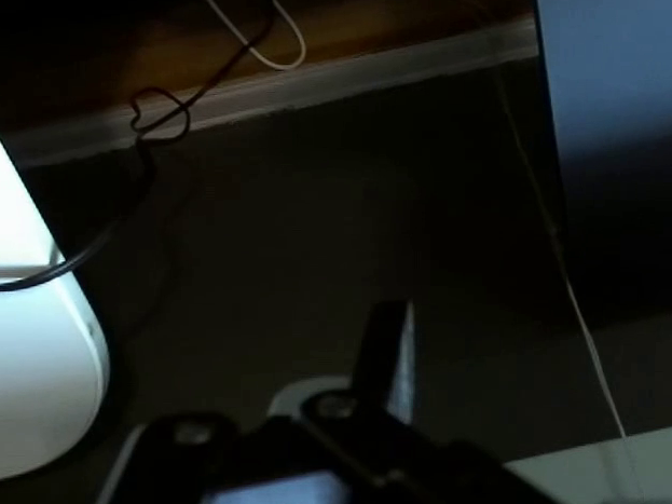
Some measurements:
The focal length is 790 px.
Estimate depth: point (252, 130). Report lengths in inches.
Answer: Measured from the camera, point (252, 130) is 36.8 in away.
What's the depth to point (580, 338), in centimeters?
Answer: The camera sees point (580, 338) at a depth of 47.5 cm.
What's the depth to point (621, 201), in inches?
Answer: From where the picture was taken, point (621, 201) is about 17.0 in away.
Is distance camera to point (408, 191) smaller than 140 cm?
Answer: Yes
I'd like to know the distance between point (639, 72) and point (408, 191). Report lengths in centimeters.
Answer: Going straight from point (639, 72) to point (408, 191) covers 33.5 cm.
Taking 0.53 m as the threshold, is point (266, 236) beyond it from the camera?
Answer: Yes
